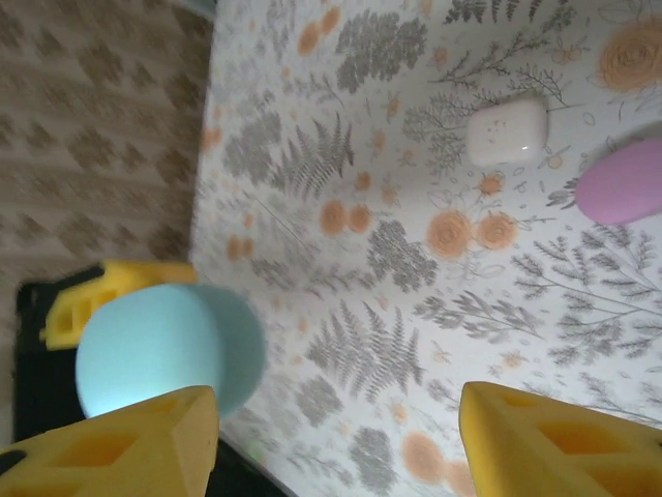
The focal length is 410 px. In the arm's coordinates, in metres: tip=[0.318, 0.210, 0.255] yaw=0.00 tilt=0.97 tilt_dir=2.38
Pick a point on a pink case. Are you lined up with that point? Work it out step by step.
Pink case: at (623, 181)
Where the gripper would land, going straight down: (608, 344)
Error right in the picture ≈ 0.025 m
Error up in the picture ≈ 0.096 m
Picture right, in the arm's axes = (cos(yaw), sin(yaw)) = (cos(0.00), sin(0.00)) = (1.000, 0.000)
Picture up, in the arm's axes = (-sin(yaw), cos(yaw)) = (0.000, 1.000)
Move = error right * picture right + error up * picture up = 0.025 * (1.000, 0.000) + 0.096 * (0.000, 1.000) = (0.025, 0.096) m
New position = tip + move = (0.318, 0.210) + (0.025, 0.096) = (0.343, 0.306) m
Length of the move = sqrt(0.025^2 + 0.096^2) = 0.099 m
Lined up (within 0.02 m)? 0.099 >= 0.02, so no
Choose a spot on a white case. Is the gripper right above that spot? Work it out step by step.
White case: at (507, 130)
Where the gripper would land, going straight down: (608, 344)
Error right in the picture ≈ -0.041 m
Error up in the picture ≈ 0.152 m
Picture right, in the arm's axes = (cos(yaw), sin(yaw)) = (cos(0.00), sin(0.00)) = (1.000, 0.000)
Picture up, in the arm's axes = (-sin(yaw), cos(yaw)) = (0.000, 1.000)
Move = error right * picture right + error up * picture up = -0.041 * (1.000, 0.000) + 0.152 * (0.000, 1.000) = (-0.041, 0.152) m
New position = tip + move = (0.318, 0.210) + (-0.041, 0.152) = (0.277, 0.362) m
Length of the move = sqrt((-0.041)^2 + 0.152^2) = 0.157 m
Lined up (within 0.02 m)? 0.157 >= 0.02, so no
